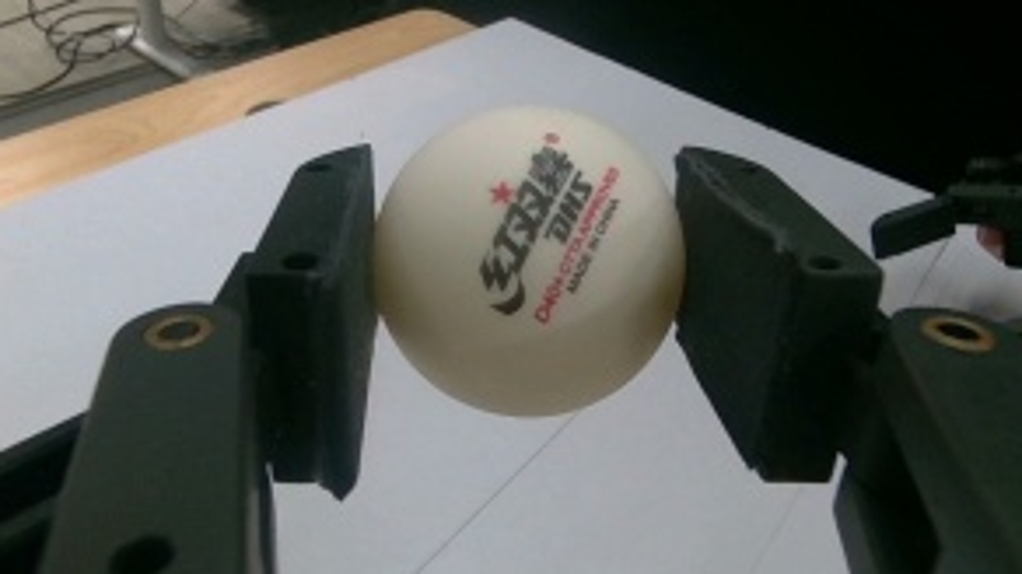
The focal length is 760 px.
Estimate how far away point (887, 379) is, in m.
0.075
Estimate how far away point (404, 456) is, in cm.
30.7
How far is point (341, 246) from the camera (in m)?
0.087
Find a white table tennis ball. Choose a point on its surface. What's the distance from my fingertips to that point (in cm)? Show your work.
Where the fingertips would meet: at (508, 242), depth ≈ 10.8 cm
White table tennis ball: at (530, 229), depth ≈ 10.0 cm
Forward = object depth − fingertip depth = 10.0 − 10.8 = -0.8 cm
Right of the fingertips ≈ 0.3 cm
Down from the fingertips ≈ -0.1 cm
Total distance = √(forward² + right² + down²) = √((-0.8)² + 0.3² + (-0.1)²) = 0.9 cm
